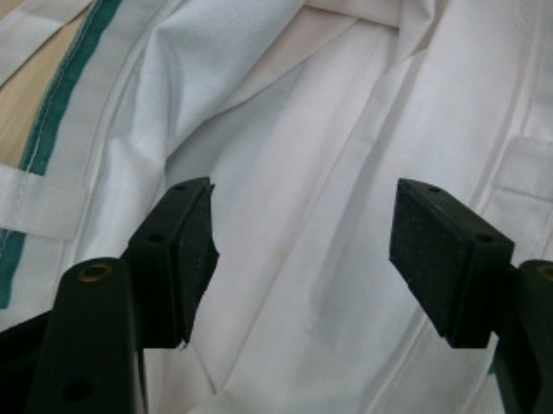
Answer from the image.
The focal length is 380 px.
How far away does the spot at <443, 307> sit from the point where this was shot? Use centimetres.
roughly 8.5 cm

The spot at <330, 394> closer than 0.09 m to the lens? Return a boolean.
false

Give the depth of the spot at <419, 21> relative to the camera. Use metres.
roughly 0.193 m

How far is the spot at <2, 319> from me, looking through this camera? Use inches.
roughly 5.7 in

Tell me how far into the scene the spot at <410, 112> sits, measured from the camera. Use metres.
roughly 0.181 m

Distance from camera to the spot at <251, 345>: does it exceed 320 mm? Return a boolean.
false

